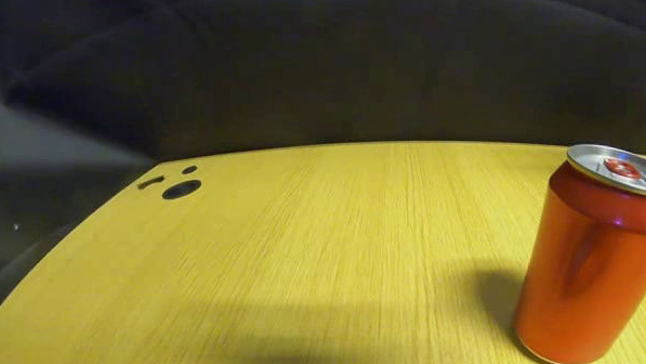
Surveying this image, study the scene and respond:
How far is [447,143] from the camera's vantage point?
0.449 m

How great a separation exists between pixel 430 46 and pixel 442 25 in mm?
33

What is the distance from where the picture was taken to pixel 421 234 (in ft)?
0.846

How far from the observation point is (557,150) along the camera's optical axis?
406 mm

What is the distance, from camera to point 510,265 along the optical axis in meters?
0.206

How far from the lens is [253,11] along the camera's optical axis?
0.370 meters

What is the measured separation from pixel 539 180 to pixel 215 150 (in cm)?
44.0

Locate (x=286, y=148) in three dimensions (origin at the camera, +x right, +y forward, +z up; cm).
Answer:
(-5.4, 50.0, 5.5)

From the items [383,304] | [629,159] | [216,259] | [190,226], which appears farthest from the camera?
[190,226]

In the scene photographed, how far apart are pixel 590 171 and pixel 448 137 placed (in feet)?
1.155

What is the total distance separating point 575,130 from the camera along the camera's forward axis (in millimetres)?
387

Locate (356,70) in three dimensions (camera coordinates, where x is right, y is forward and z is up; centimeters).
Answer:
(3.4, 40.6, 15.6)

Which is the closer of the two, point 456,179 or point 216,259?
point 216,259

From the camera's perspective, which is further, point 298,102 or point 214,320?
point 298,102

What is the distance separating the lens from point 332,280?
22.1 cm

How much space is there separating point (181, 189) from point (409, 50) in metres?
0.334

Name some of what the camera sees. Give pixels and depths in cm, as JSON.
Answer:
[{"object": "orange pop can", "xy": [597, 258], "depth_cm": 9.9}, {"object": "wooden table", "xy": [256, 294], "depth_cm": 21.8}]

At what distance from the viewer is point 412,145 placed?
1.481 ft
